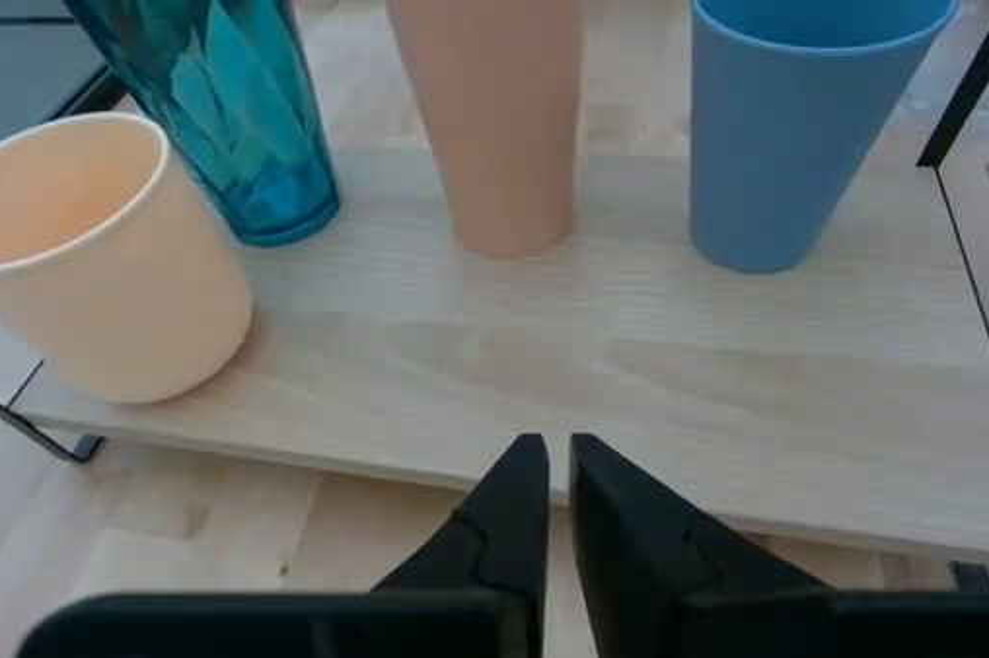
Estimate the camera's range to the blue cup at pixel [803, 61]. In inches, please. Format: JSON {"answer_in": 7.5}
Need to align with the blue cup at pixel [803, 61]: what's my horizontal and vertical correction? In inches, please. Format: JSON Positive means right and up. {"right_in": 3.2, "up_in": 3.0}
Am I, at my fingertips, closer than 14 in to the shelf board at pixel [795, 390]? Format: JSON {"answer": true}
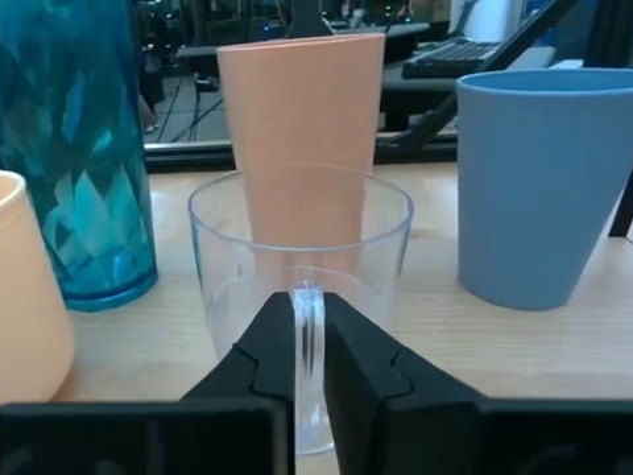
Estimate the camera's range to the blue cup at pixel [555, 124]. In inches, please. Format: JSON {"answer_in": 6.5}
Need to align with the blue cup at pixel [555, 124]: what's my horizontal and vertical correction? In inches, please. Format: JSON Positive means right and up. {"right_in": 4.1, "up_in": 1.7}
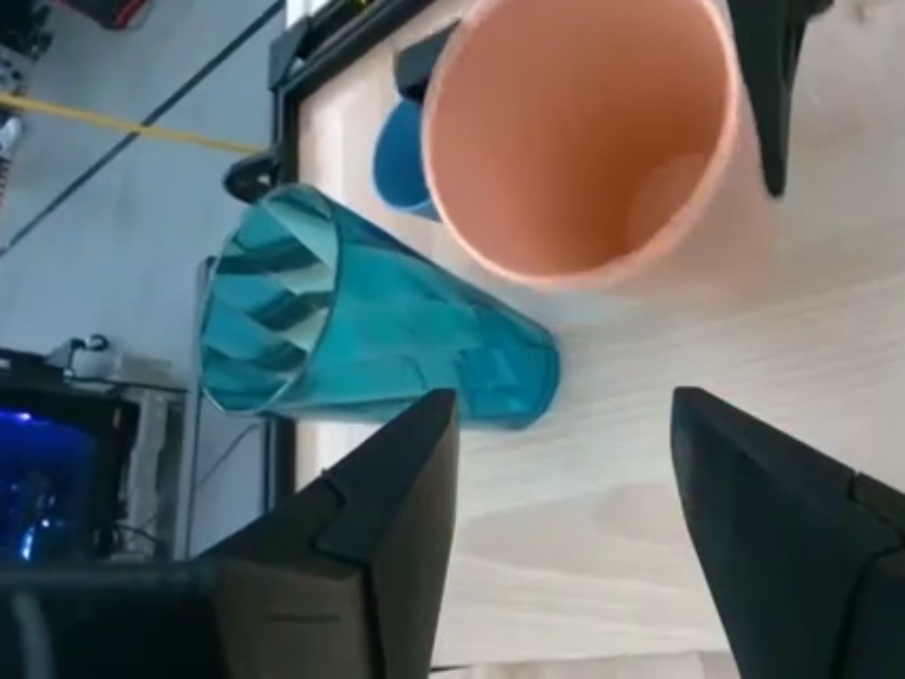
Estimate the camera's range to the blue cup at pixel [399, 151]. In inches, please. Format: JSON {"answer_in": 16.0}
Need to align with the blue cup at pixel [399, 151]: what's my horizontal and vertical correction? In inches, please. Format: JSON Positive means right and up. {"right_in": -2.9, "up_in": 0.1}
